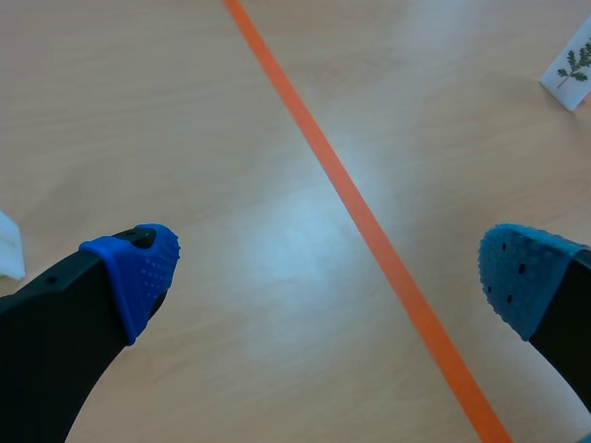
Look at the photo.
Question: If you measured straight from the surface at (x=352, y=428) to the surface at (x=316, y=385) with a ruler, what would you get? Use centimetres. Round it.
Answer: 4

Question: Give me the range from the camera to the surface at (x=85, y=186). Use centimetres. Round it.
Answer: 32

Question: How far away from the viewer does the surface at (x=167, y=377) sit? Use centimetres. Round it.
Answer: 26

